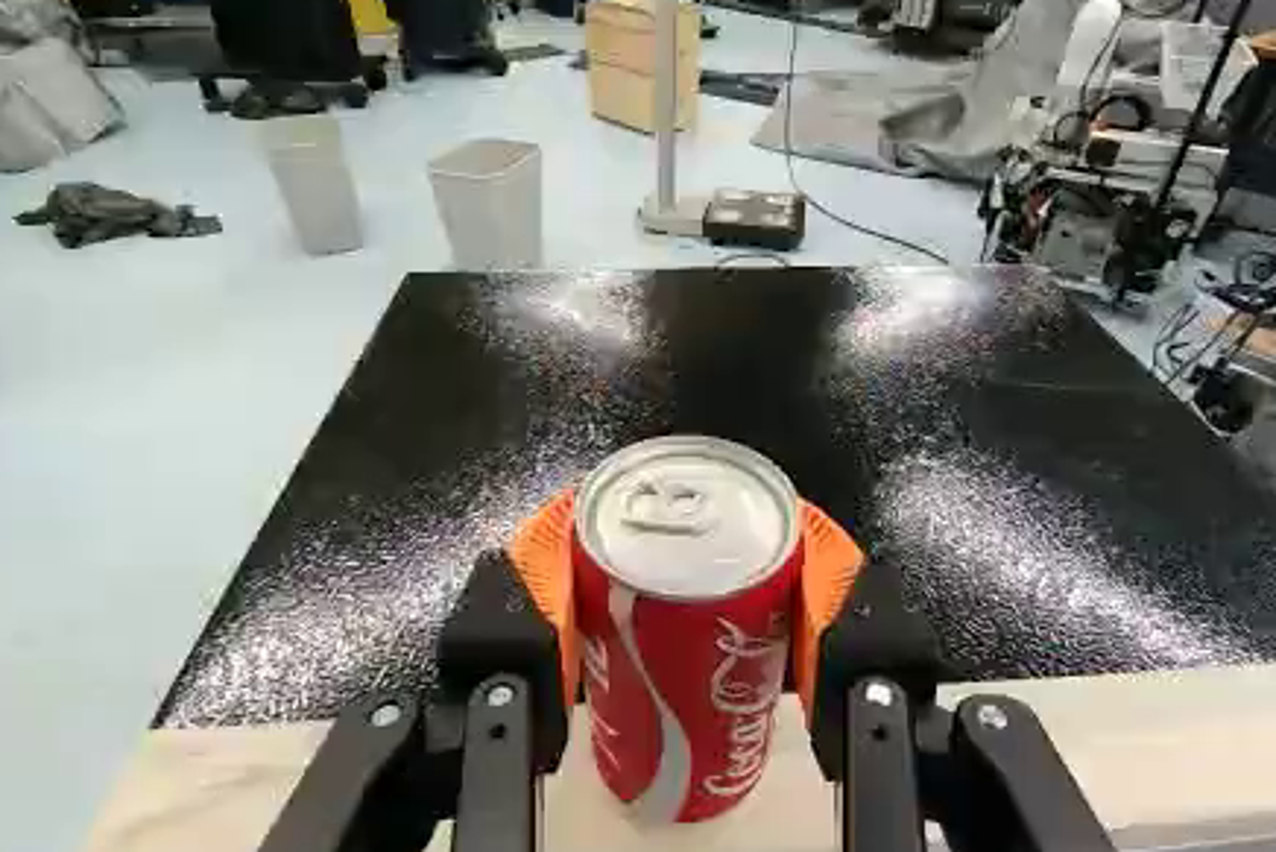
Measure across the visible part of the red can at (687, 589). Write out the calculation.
Real span ~ 11.4 cm
Edges: (687, 437), (687, 821)
Span in pixels = 821 - 437 = 384 px
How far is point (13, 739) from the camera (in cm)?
100.8
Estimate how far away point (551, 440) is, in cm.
36.5
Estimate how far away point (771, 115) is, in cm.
389.4
